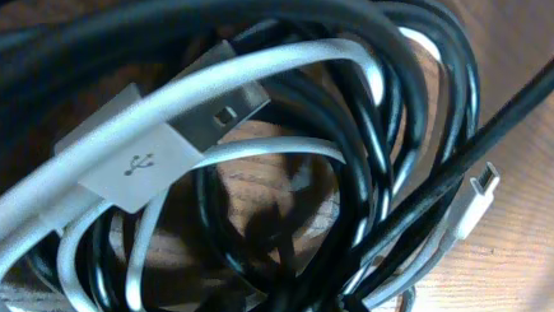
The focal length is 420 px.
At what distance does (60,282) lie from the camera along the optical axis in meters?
0.080

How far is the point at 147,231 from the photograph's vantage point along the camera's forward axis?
0.284ft

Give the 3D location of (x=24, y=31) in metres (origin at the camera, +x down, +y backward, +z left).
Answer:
(-0.017, -0.059, 0.035)

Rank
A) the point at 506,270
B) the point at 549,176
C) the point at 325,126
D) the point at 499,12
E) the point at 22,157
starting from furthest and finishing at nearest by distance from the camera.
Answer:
the point at 506,270
the point at 549,176
the point at 499,12
the point at 325,126
the point at 22,157

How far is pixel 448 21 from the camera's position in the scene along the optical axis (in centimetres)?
10.4

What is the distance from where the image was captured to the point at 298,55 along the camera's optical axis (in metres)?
0.070

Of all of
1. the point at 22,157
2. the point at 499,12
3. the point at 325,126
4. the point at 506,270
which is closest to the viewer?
the point at 22,157

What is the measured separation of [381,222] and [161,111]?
0.214ft

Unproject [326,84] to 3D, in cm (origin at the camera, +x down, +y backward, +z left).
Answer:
(-1.6, -9.6, -1.1)

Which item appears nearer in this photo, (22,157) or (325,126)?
(22,157)

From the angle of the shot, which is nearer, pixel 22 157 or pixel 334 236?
pixel 22 157

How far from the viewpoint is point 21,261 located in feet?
0.260

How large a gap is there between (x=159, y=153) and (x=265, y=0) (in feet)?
0.093

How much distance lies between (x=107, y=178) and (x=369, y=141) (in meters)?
0.061

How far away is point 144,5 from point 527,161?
0.584 ft

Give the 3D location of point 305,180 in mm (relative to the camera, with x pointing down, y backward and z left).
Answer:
(7, -111, -8)

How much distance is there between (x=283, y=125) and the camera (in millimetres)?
92

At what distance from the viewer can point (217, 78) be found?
0.063 meters

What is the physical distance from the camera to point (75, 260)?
0.082m

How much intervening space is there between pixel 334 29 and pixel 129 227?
58 millimetres

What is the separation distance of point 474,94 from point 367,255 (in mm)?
57

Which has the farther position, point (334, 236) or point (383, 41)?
point (334, 236)

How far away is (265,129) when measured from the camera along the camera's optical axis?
0.305ft
